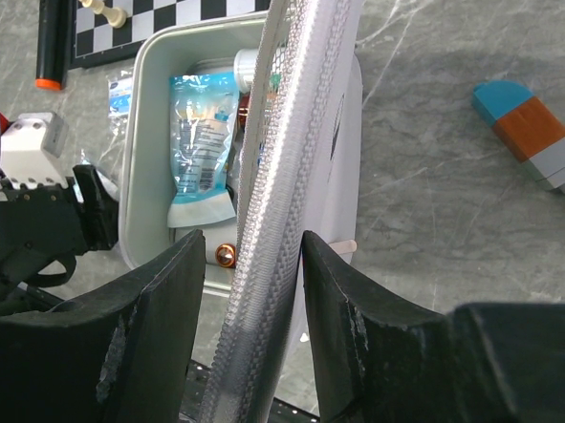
> What forward advance puts the fingertips level with the blue-and-orange block?
16.1 centimetres
> With respect to the gripper, is the blue-and-orange block located on the left or on the right?
right
